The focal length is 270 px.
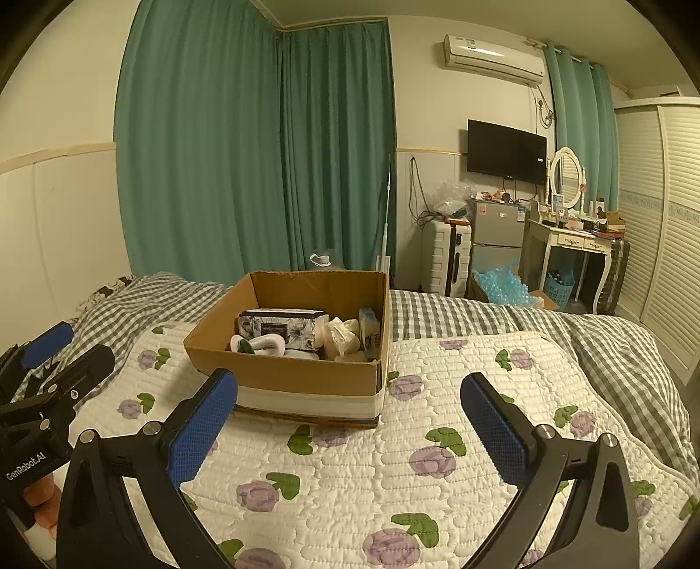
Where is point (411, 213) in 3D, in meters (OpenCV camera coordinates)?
(0.424, -0.532, 1.747)

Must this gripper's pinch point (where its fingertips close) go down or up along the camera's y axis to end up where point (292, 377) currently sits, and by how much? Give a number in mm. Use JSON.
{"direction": "down", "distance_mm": 35}

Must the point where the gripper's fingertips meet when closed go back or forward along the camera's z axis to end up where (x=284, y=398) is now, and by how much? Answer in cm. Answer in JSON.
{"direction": "forward", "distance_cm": 10.0}

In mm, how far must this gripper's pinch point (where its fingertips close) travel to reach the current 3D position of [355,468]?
144

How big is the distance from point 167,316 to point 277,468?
0.34 meters

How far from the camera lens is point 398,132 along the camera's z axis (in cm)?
155.9

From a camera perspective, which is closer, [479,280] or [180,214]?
[180,214]

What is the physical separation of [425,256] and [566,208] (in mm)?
1132

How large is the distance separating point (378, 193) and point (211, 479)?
1827 millimetres

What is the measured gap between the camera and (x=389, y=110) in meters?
1.51

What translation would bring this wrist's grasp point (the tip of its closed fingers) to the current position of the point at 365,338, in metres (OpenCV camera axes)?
(0.017, 0.017, 0.170)

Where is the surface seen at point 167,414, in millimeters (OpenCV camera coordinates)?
(-222, 151, 248)

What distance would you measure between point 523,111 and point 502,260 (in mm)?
1147

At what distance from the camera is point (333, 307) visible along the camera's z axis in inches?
14.32

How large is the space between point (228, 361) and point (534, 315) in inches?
19.01

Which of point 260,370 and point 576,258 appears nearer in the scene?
point 260,370

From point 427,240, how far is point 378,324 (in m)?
1.47

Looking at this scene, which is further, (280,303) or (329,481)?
(280,303)

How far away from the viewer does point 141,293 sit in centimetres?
45.4

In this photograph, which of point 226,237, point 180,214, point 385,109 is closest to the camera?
point 180,214

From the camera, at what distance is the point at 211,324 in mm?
267

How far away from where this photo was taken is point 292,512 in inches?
6.41

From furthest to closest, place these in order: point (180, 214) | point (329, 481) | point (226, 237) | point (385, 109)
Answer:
point (385, 109) → point (226, 237) → point (180, 214) → point (329, 481)

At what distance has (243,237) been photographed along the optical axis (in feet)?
4.34

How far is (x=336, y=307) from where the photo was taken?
36.3 cm

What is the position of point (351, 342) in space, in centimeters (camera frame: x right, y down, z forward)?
(0.2, 5.5, 29.0)

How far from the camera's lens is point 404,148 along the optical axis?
1592 millimetres
